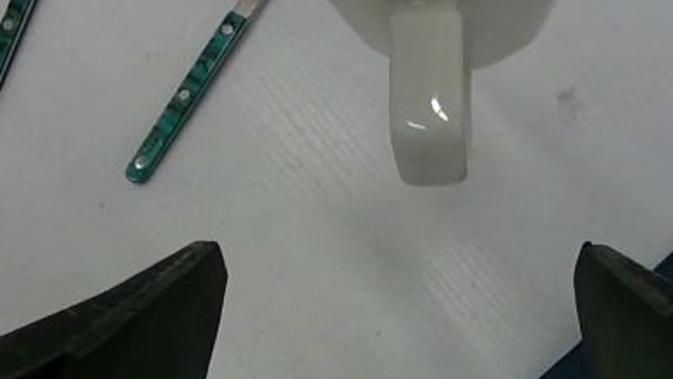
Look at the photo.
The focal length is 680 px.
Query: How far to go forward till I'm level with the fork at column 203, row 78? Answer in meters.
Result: 0.210 meters
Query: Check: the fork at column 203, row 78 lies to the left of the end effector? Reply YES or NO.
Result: YES
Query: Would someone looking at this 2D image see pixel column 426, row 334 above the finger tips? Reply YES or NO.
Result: NO
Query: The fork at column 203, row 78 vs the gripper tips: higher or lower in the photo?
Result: higher
